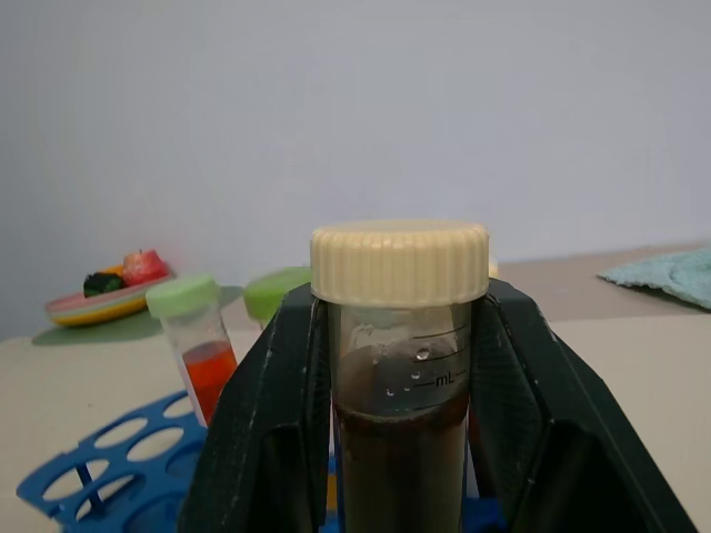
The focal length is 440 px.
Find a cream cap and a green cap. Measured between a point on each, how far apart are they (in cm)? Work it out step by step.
Cream cap: pixel (373, 263), depth ≈ 7.1 cm
Green cap: pixel (179, 297), depth ≈ 21.2 cm
Offset in the image plane ≈ 8.7 cm
Depth offset = 21.2 - 7.1 = 14.1 cm
Straight-line distance = sqrt(offset in the image plane^2 + depth offset^2) = sqrt(8.7^2 + 14.1^2) = 16.6 cm
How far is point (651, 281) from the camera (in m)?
0.39
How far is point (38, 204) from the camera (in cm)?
89.9
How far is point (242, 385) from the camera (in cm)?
6.4
